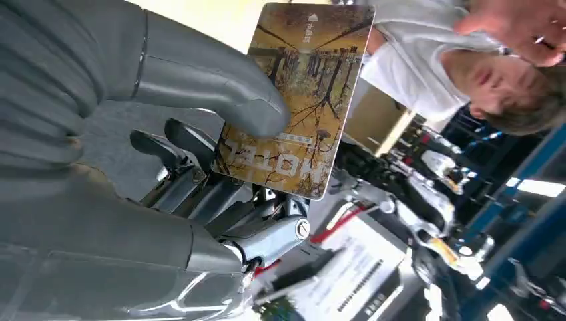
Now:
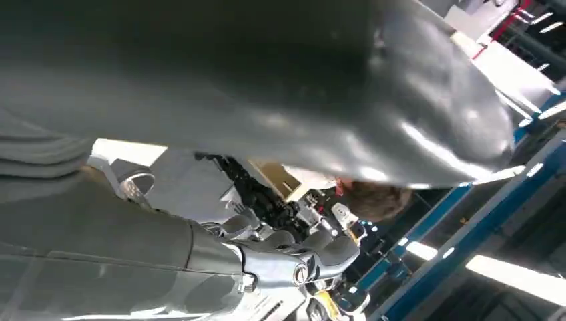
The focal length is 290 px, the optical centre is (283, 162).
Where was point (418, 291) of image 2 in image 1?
[545, 231]
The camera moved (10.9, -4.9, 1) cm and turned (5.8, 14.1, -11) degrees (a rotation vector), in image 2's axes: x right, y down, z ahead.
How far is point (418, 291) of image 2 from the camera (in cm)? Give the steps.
Same point in image 1: (545, 231)
Lens distortion: small
Without the rotation = (545, 231) rotated by (-5.8, -14.1, 11) degrees = (426, 286)
Shift in x = 426 - 418 = 8 px, too small to triangulate
Depth ~ 321.0 cm
